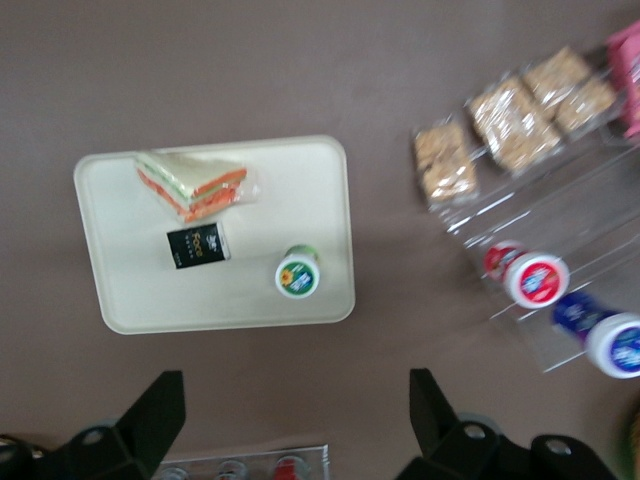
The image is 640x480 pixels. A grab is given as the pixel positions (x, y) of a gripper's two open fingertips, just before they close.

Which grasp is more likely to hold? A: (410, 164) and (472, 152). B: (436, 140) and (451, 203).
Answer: A

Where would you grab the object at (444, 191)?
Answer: [[410, 172], [475, 157]]

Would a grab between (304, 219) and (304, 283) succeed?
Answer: No

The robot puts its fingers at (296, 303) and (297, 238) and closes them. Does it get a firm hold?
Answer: Yes

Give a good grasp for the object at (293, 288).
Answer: [[271, 263], [326, 279]]

